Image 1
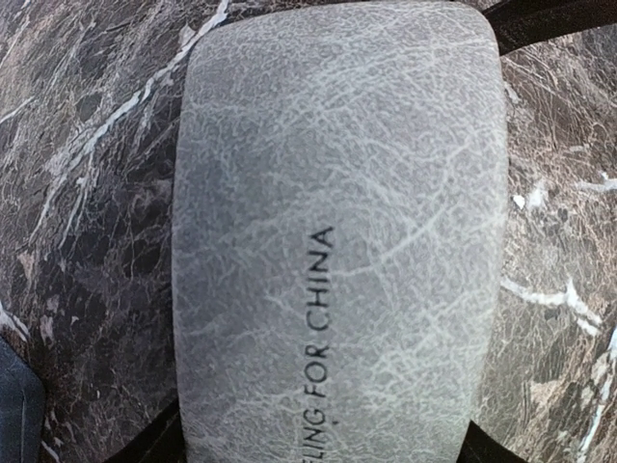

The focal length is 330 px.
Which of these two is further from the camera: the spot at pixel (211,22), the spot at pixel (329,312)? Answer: spot at pixel (211,22)
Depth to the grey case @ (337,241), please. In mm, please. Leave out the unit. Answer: 55
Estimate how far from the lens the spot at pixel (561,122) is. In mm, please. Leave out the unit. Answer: 108
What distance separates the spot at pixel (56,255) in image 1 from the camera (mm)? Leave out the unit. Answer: 126
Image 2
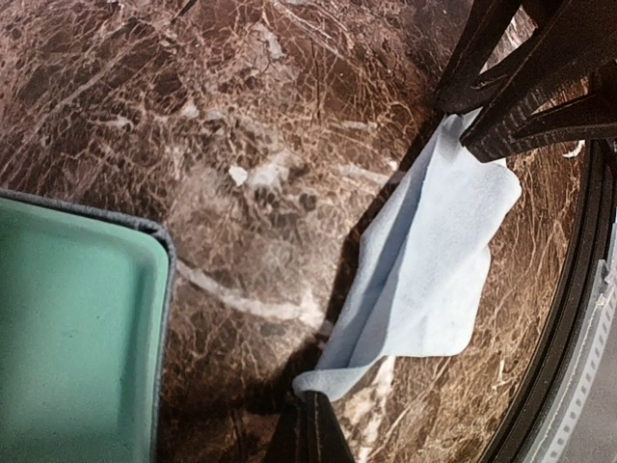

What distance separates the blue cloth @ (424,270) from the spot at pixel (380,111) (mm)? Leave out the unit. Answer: 59
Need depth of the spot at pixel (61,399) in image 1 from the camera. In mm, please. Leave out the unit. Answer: 119
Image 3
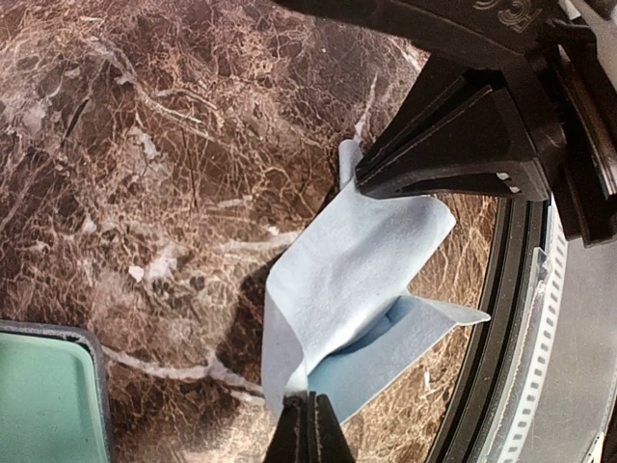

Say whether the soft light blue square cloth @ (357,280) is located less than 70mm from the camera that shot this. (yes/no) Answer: No.
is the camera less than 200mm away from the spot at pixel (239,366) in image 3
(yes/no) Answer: Yes.
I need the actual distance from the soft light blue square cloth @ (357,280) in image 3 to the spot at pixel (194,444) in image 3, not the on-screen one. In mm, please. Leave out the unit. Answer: 93
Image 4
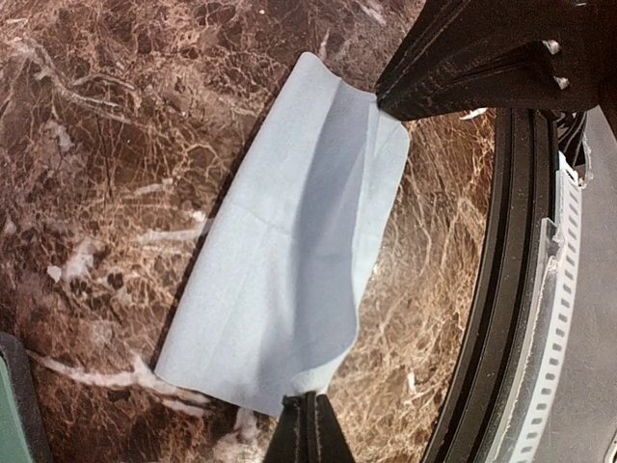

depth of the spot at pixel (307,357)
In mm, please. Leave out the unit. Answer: 112
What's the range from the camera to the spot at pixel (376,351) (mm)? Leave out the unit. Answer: 128
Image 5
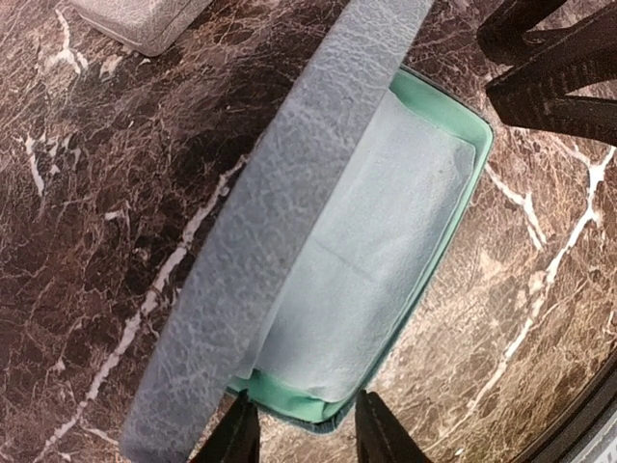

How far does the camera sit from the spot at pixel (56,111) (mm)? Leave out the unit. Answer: 143
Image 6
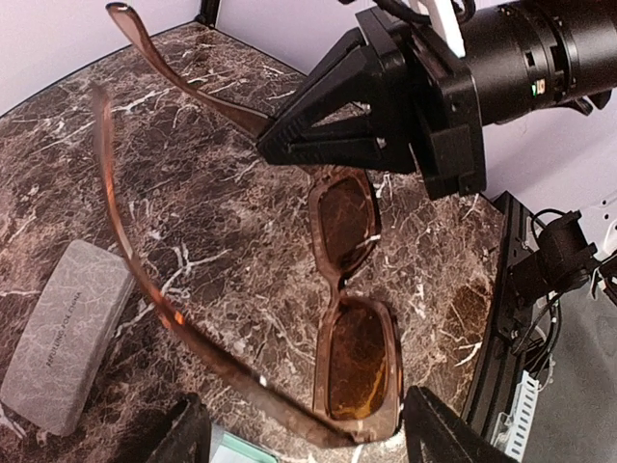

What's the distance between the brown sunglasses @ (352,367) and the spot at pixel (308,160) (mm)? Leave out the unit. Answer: 104
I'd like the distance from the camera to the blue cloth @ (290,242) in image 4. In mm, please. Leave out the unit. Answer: 118
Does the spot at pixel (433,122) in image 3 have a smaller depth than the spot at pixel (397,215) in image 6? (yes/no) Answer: Yes.
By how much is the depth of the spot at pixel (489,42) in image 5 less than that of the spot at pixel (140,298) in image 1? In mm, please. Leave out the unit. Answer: 32
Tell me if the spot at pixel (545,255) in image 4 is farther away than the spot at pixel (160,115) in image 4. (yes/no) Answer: Yes.
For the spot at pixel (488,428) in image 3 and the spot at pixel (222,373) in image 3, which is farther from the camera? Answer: spot at pixel (488,428) in image 3
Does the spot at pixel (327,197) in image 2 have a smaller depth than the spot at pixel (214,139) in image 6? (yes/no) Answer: Yes.
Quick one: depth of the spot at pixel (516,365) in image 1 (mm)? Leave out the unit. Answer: 102
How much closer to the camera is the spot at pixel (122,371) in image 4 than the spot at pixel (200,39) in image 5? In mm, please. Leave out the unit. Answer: 50
